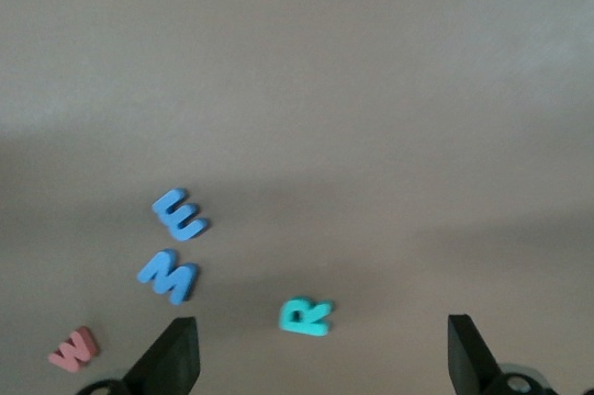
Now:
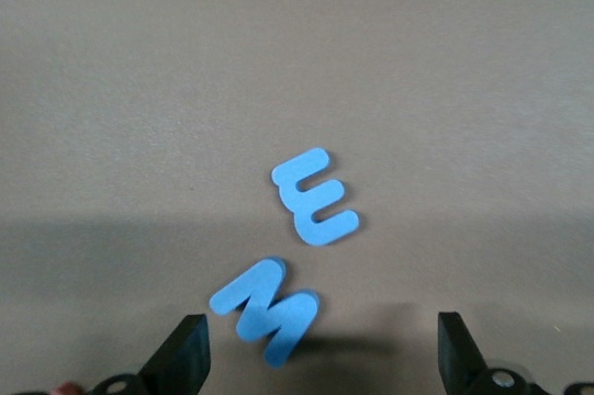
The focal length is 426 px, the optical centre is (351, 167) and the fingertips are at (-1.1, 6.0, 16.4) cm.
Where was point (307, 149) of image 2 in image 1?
[167, 191]
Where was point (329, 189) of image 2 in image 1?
[185, 209]
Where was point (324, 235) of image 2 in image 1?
[187, 234]
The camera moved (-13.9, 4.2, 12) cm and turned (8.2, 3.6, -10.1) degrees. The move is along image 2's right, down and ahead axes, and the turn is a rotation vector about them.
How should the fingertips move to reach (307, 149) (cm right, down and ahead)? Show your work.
Match in image 1: (167, 191)
Lens distortion: small
With the camera's turn undone = (167, 191) rotated by (-8.2, -3.6, 10.1) degrees = (125, 218)
Disparity in x = 125 − 307 = -182 px
Pixels from centre = 125 − 351 = -226 px
Depth = (focal length × move right − pixels from centre × move ahead) ÷ disparity = (426 × (-13.9) − (-226) × 12) ÷ (-182) = (-5921.4 − (-2712)) ÷ (-182) = -3209.4 ÷ (-182) = 17.6 cm
Right of the camera = (x − centre x) × depth ÷ focal length = (307 − 351) × 17.6 ÷ 426 = -1.8 cm
Down from the camera = (y − centre y) × depth ÷ focal length = (149 − 167) × 17.6 ÷ 426 = -0.7 cm
Offset = (right, down, depth) − fingertips = (-1.8, -0.7, 17.6) − (-1.1, 6.0, 16.4) = (-0.7, -6.7, 1.2) cm
If I closed now, would that point be between the fingertips? no
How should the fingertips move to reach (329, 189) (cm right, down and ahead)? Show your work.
Match in image 1: (185, 209)
Lens distortion: small
With the camera's turn undone = (185, 209) rotated by (-8.2, -3.6, 10.1) degrees = (139, 240)
Disparity in x = 139 − 329 = -190 px
Pixels from centre = 139 − 351 = -212 px
Depth = (focal length × move right − pixels from centre × move ahead) ÷ disparity = (426 × (-13.9) − (-212) × 12) ÷ (-190) = (-5921.4 − (-2544)) ÷ (-190) = -3377.4 ÷ (-190) = 17.8 cm
Right of the camera = (x − centre x) × depth ÷ focal length = (329 − 351) × 17.8 ÷ 426 = -0.9 cm
Down from the camera = (y − centre y) × depth ÷ focal length = (189 − 167) × 17.8 ÷ 426 = 0.9 cm
Offset = (right, down, depth) − fingertips = (-0.9, 0.9, 17.8) − (-1.1, 6.0, 16.4) = (0.2, -5.1, 1.4) cm
If I closed now, would that point be between the fingertips? no
